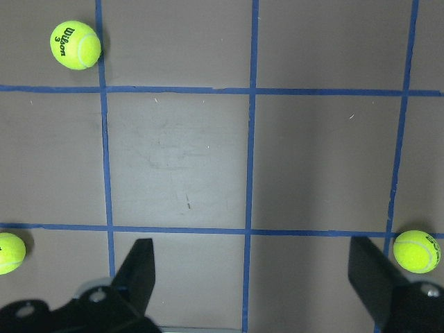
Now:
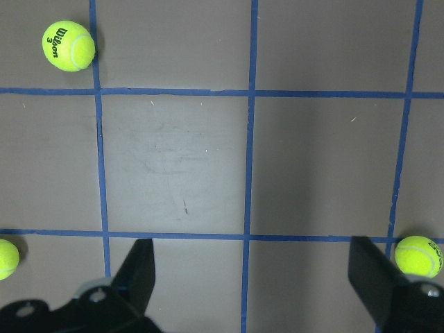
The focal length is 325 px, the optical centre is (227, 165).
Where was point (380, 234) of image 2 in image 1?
[379, 229]
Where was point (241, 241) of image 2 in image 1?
[243, 236]
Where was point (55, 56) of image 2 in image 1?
[63, 55]
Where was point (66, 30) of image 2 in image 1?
[73, 30]
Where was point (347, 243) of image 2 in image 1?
[347, 239]
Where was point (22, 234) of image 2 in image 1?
[28, 228]
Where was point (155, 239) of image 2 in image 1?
[158, 235]
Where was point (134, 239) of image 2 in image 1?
[137, 236]
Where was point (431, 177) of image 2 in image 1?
[428, 173]
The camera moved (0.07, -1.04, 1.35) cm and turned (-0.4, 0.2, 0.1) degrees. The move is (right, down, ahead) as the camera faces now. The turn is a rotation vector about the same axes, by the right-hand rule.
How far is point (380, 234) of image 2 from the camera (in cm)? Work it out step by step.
Same point in image 1: (379, 229)
Lens distortion: small
Corrected for the turn = (379, 229) rotated by (0.4, -0.2, -0.1) degrees = (378, 226)
Shift in y = 226 - 234 = -8 px, too small to triangulate
Depth ≈ 54.3 cm
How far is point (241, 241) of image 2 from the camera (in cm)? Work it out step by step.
Same point in image 1: (243, 236)
Lens distortion: small
Corrected for the turn = (243, 236) rotated by (0.4, -0.2, -0.1) degrees = (242, 234)
Shift in y = 234 - 241 = -7 px, too small to triangulate
Depth ≈ 55.0 cm
